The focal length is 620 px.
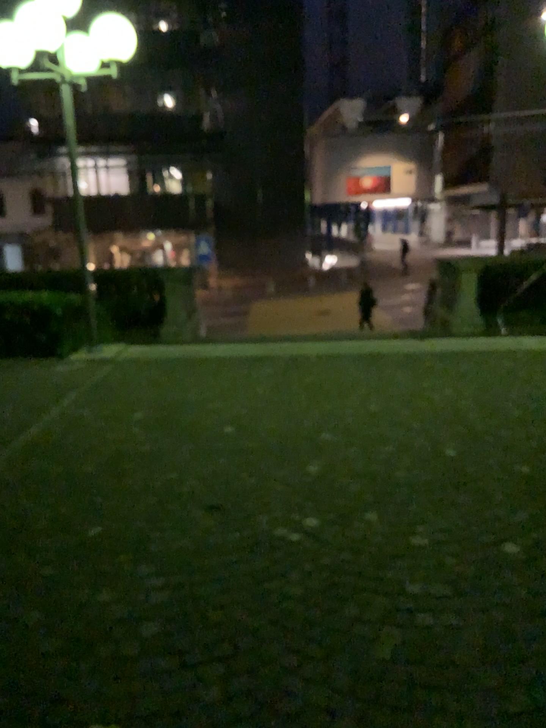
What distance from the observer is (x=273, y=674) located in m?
2.12

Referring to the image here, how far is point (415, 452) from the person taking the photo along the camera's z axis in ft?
13.6

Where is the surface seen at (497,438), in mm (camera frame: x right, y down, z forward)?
(1590, 577, 4344)

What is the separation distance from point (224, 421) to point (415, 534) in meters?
2.22

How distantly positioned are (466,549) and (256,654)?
1191 mm

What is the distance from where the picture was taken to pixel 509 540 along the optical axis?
2963 mm

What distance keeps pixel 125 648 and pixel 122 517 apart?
42.3 inches

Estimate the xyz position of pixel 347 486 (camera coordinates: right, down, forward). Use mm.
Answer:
(444, 770, 3645)

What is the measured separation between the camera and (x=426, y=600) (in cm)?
251

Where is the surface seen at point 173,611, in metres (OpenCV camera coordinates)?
(-0.40, 1.03, 2.50)

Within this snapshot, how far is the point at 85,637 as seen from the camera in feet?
7.76

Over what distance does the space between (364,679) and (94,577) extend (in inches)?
51.2

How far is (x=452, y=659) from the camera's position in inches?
85.5

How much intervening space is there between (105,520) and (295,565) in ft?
3.66

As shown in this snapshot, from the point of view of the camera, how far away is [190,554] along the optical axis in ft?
9.57

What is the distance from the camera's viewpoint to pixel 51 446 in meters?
4.42

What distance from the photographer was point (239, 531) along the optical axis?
3.12 m
